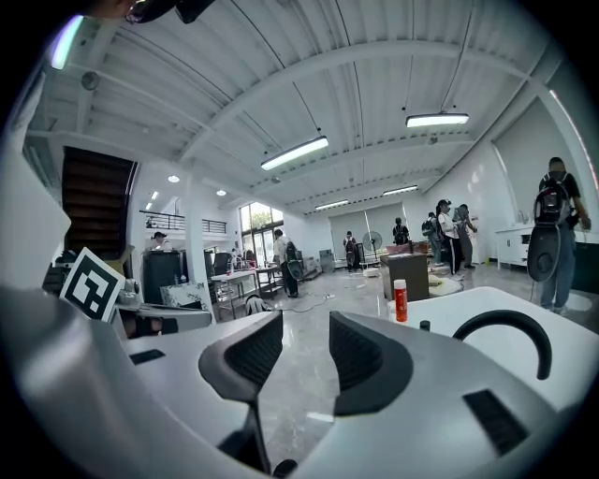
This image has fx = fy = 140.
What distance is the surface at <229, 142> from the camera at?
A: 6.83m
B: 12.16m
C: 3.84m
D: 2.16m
D
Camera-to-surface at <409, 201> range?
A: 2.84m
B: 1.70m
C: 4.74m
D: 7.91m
C
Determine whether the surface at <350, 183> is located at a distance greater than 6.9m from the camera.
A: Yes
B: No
B
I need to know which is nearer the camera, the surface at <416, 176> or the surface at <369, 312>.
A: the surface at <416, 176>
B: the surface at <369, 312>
B
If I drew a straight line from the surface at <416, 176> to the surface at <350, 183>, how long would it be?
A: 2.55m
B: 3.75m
A
